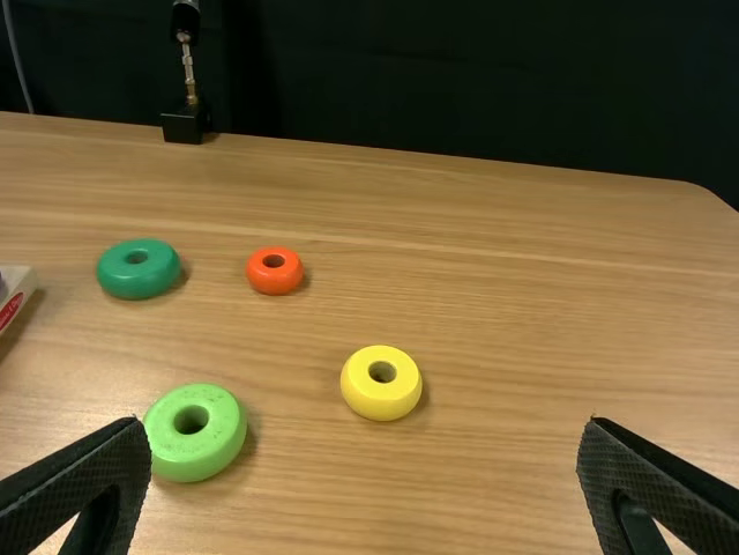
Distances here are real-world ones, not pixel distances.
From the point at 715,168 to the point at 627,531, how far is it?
794 millimetres

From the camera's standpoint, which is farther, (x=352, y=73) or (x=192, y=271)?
(x=352, y=73)

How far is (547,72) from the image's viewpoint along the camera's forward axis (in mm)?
618

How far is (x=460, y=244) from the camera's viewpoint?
1.397ft

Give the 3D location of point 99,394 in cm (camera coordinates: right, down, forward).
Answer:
(-15.4, 6.8, 26.1)

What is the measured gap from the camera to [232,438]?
0.226 m

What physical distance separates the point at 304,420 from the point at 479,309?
16.8cm

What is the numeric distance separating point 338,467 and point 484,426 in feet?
0.300

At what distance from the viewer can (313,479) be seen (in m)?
0.232

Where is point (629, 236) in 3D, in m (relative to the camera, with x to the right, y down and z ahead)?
(0.284, -0.046, 0.471)

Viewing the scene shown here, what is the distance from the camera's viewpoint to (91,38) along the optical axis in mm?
629

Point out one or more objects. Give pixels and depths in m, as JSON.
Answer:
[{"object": "dark curtain", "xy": [462, 82], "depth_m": 0.636}]

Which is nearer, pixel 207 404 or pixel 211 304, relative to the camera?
pixel 207 404

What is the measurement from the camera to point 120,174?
0.479m

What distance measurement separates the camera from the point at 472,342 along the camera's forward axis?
323 millimetres

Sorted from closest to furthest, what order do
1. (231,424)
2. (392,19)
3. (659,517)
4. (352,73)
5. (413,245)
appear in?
1. (659,517)
2. (231,424)
3. (413,245)
4. (392,19)
5. (352,73)

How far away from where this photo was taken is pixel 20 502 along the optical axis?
6.2cm

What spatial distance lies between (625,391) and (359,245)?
0.773 ft
